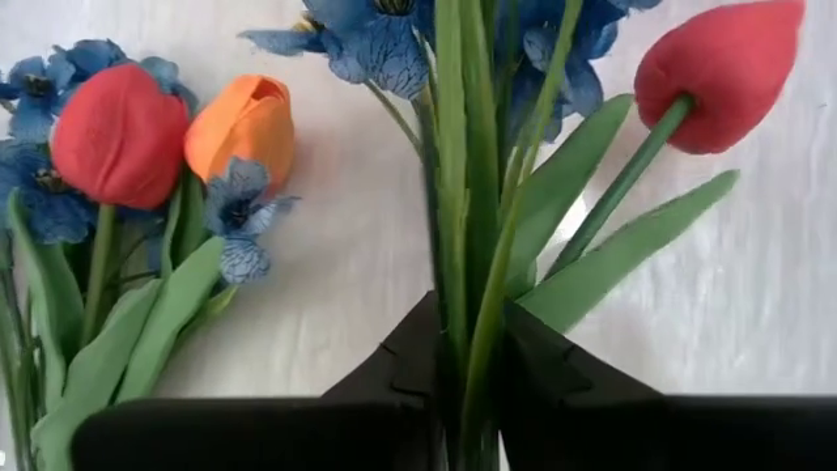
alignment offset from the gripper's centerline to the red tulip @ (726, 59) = 2.5 inches to the right, then 2.4 inches up
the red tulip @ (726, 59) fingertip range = 3.5 inches
